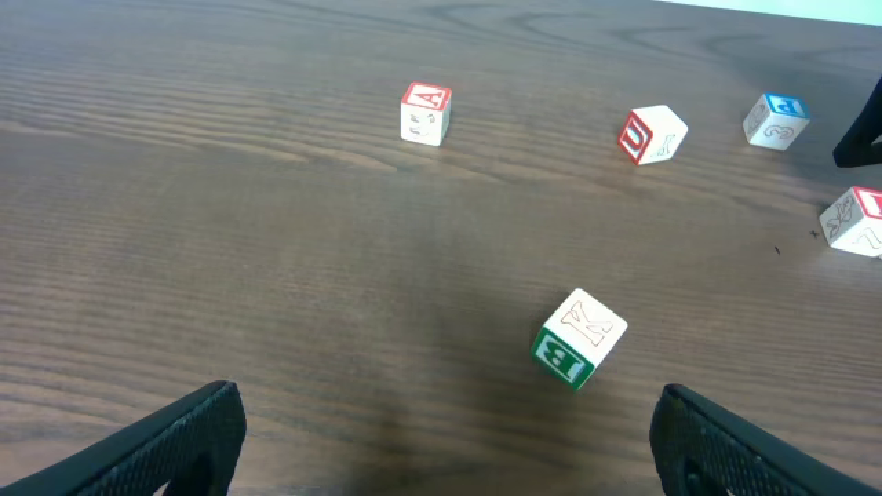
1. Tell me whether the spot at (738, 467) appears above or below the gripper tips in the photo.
Below.
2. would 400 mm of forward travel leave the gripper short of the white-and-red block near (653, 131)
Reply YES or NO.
NO
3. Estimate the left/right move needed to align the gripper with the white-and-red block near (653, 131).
146 mm to the right.
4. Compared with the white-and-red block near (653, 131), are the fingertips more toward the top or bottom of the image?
Bottom.
